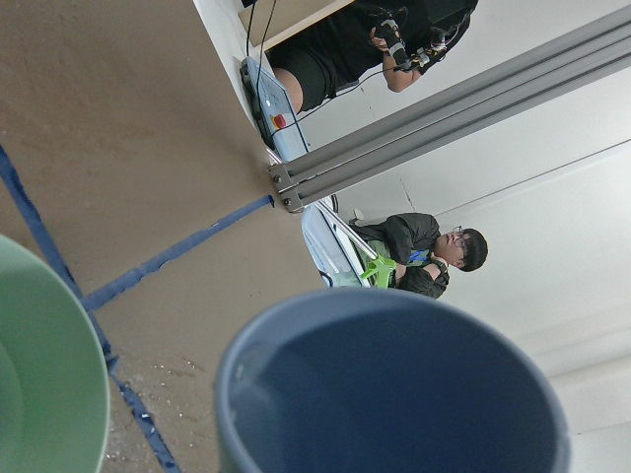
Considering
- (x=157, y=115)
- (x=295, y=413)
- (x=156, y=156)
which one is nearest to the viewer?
(x=295, y=413)

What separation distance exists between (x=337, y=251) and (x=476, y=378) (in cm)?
90.3

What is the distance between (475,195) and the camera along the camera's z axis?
2.471 metres

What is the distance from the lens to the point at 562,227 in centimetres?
243.1

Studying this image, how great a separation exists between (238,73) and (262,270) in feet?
2.129

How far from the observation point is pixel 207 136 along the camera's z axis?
0.481 m

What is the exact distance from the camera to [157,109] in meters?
0.408

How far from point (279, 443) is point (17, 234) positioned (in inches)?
6.77

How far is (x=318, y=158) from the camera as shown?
0.576 m

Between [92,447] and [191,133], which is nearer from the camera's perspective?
[92,447]

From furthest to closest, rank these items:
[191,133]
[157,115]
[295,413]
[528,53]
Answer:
[528,53]
[191,133]
[157,115]
[295,413]

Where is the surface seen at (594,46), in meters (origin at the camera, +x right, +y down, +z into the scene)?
(0.292, -0.198, 0.477)

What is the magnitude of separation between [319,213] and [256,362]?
0.891 metres

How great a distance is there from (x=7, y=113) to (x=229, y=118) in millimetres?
318

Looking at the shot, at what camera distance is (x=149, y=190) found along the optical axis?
35.1 centimetres

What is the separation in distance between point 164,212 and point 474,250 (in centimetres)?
209.1

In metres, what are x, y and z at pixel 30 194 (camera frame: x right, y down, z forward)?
(-0.156, -0.022, 0.248)

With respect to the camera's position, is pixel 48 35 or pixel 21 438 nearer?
pixel 21 438

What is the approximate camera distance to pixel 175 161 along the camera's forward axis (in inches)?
15.80

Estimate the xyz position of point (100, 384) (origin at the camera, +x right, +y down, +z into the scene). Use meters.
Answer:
(-0.089, 0.062, 0.188)

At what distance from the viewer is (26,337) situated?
0.621ft

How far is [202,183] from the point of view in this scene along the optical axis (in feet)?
1.420

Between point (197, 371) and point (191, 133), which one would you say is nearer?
point (197, 371)
